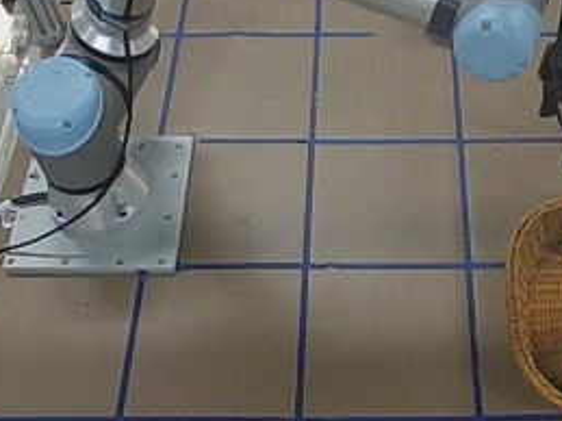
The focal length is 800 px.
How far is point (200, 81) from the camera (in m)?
1.362
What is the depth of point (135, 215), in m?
1.194
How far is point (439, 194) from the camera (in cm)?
124.8
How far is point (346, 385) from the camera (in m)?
1.090
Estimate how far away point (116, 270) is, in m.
1.179
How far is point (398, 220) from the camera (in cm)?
122.3
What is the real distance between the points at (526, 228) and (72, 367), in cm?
66.1
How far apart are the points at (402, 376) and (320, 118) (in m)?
0.485
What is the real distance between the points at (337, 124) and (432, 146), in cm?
16.2
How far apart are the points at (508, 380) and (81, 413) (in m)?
0.575
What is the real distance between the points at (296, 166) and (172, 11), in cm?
43.4
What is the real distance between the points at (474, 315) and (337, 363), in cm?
20.7
